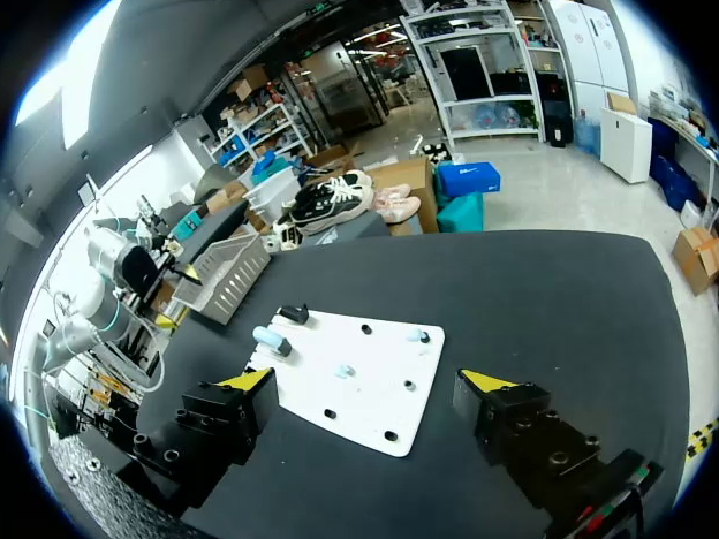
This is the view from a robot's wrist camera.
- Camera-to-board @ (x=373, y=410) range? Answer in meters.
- 0.236 meters
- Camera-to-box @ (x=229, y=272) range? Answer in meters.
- 0.504 meters
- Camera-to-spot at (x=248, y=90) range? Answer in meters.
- 2.648 meters
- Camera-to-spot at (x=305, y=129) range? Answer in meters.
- 3.088 meters
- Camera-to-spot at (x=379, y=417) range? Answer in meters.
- 0.228 meters
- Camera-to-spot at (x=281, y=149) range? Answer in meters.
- 3.371 meters
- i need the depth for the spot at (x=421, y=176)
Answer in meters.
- 1.102 meters
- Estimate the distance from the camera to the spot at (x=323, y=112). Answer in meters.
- 3.194 meters
